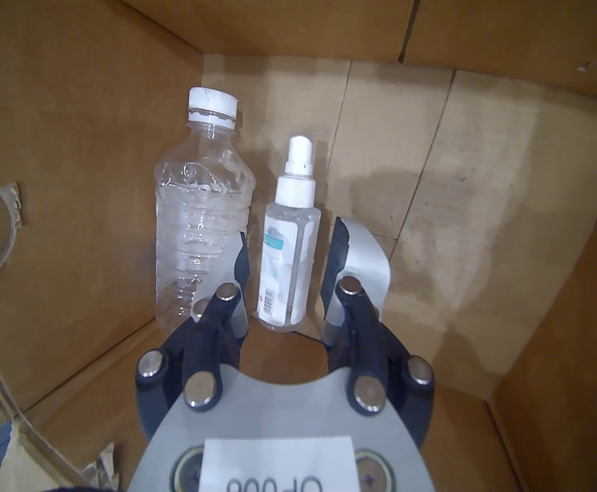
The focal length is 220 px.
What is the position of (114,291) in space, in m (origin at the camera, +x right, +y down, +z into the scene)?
(-0.120, 0.039, 0.151)

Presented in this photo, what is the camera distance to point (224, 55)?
16.4 cm

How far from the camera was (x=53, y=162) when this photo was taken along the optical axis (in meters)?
0.102

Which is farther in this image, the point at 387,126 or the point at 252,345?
the point at 252,345

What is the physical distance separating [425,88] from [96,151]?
0.642ft

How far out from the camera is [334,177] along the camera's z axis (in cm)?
16.2

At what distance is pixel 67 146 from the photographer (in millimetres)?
106

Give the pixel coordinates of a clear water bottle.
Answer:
(202,223)

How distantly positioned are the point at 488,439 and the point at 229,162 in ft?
0.868

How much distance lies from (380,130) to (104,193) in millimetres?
176

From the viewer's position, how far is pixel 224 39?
0.456 feet

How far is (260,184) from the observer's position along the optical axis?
0.182 meters

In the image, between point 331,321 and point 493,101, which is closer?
point 331,321

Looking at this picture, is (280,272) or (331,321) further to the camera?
(280,272)

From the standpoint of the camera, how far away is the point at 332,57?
140 mm

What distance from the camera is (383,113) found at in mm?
141

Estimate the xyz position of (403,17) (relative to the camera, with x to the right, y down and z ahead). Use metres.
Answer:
(0.050, -0.095, 0.089)

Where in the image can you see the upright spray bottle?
(289, 261)

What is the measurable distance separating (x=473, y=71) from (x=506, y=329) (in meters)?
0.173

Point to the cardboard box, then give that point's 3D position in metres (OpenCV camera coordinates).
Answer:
(93, 140), at (-0.106, -0.052, 0.117)
